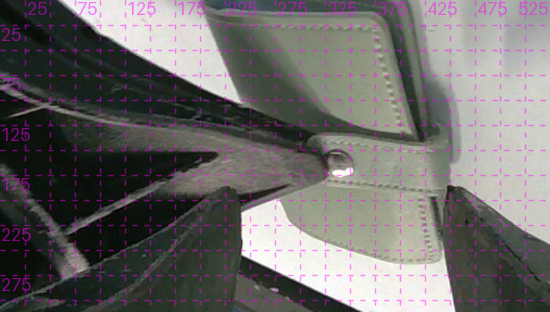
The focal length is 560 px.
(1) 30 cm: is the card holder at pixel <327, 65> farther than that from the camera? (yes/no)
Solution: No.
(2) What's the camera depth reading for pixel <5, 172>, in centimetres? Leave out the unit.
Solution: 15.6
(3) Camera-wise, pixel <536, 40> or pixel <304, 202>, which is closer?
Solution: pixel <536, 40>
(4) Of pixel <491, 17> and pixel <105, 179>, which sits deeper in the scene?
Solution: pixel <105, 179>
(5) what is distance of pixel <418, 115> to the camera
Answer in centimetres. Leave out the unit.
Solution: 16.4
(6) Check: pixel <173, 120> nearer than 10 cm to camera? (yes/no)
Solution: No.
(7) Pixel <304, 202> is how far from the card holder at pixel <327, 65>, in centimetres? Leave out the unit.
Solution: 7.2
